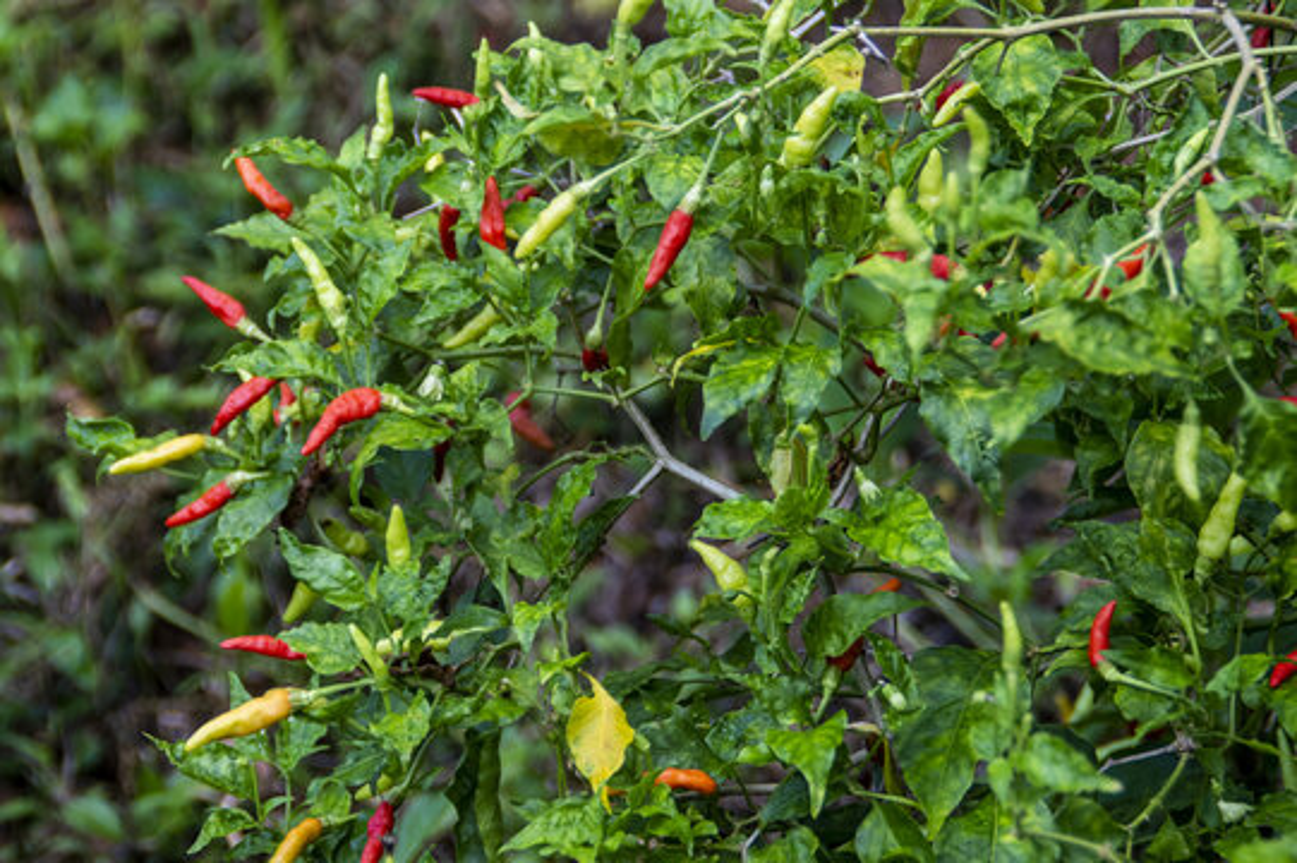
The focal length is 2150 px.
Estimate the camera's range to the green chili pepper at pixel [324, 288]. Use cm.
74.0 cm, roughly.
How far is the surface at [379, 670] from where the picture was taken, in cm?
It's about 70.2 cm away.
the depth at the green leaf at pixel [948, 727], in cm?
I'd estimate 67.7 cm.
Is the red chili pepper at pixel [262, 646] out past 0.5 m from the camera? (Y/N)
Y
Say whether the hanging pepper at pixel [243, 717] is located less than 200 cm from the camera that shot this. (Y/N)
Y
